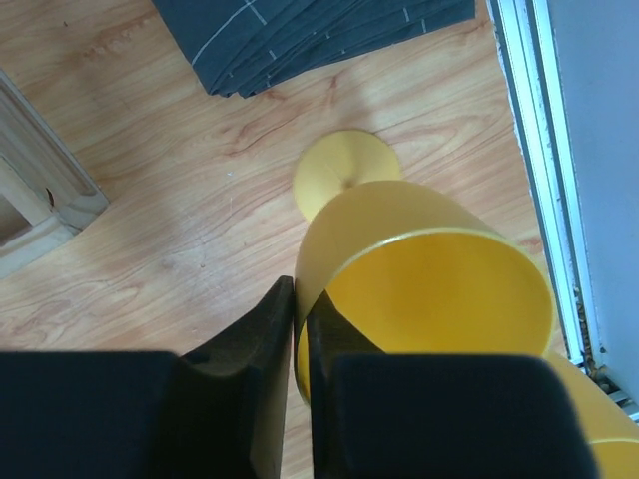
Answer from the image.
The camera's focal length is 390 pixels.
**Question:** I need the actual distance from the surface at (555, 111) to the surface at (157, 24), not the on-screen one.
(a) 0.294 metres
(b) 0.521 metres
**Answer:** a

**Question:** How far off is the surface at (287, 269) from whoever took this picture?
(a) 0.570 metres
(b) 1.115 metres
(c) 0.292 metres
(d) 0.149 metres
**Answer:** c

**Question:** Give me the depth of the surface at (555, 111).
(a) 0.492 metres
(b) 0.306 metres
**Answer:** b

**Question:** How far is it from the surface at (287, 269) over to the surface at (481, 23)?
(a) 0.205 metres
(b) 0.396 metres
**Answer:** a

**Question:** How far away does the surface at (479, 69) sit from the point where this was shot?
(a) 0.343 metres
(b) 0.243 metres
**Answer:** b

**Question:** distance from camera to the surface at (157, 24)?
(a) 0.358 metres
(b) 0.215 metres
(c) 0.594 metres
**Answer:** b

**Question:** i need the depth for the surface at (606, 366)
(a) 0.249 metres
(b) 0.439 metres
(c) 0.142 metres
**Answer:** b

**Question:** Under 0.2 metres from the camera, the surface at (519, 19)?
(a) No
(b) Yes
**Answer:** a

